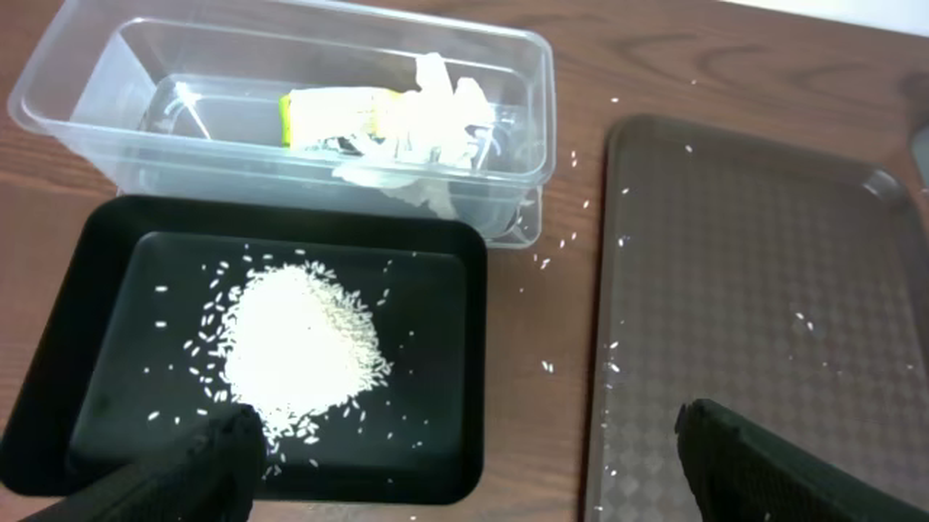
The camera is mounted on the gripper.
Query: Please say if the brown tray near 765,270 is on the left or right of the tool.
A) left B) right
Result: B
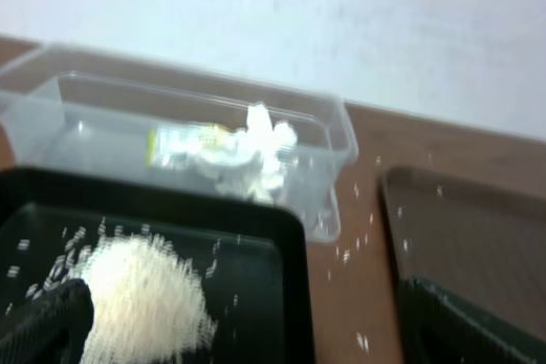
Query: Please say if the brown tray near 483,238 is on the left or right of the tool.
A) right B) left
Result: A
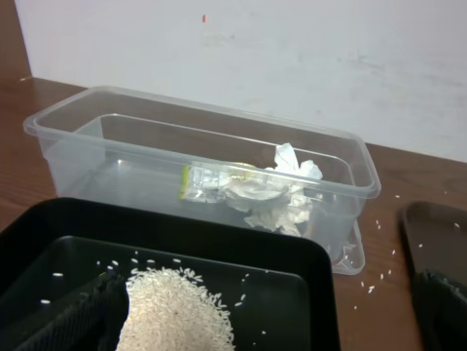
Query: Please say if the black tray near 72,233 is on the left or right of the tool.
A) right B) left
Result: B
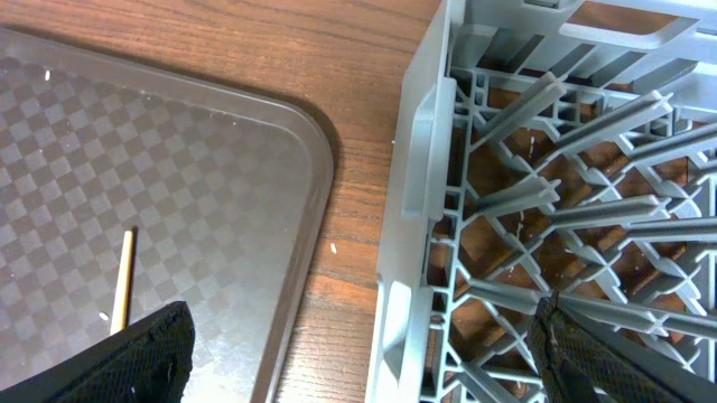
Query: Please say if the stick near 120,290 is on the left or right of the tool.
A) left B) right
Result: A
